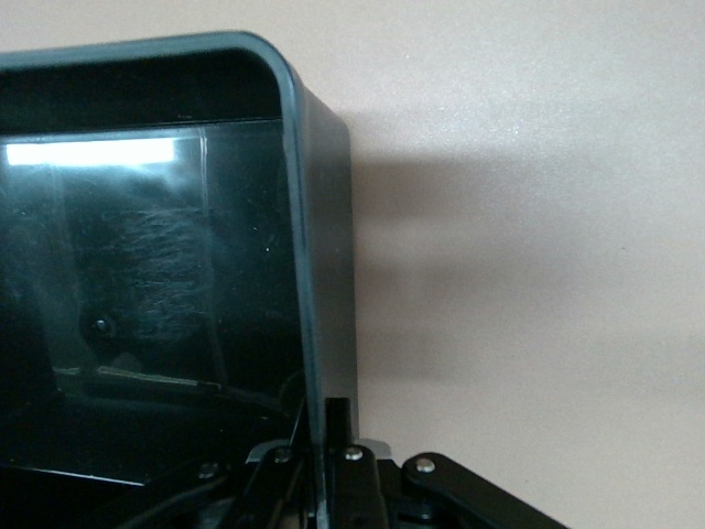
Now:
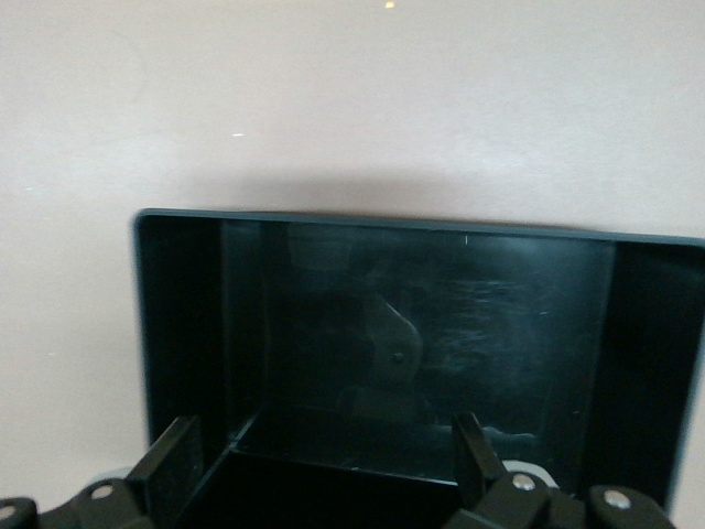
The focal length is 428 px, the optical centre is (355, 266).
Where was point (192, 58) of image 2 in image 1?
out of view
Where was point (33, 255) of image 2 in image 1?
out of view
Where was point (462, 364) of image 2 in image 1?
[180, 330]
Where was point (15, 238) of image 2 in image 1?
out of view
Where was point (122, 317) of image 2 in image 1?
out of view
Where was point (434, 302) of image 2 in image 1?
[127, 247]
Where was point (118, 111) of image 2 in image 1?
out of view
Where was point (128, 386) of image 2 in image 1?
out of view
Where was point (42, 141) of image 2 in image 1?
out of view
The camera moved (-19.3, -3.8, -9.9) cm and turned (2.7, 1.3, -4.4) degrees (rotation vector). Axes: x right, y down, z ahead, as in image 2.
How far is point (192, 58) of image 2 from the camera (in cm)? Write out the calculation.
In image 1: out of view, so can't triangulate
Estimated depth ≈ 32.7 cm
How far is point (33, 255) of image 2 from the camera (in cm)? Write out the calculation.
In image 1: out of view, so can't triangulate
Estimated depth ≈ 38.8 cm
